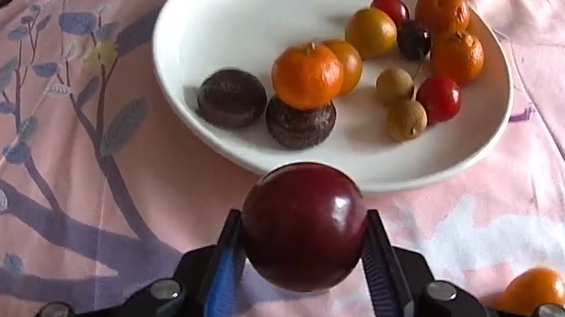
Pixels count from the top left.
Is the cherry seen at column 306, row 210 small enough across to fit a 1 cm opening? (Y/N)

N

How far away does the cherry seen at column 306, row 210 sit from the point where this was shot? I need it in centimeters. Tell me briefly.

I'd say 9.8 cm.

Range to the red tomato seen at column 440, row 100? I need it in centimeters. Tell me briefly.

Depth: 22.7 cm.

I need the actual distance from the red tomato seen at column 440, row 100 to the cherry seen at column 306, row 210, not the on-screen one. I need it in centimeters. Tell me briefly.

The distance is about 16.0 cm.

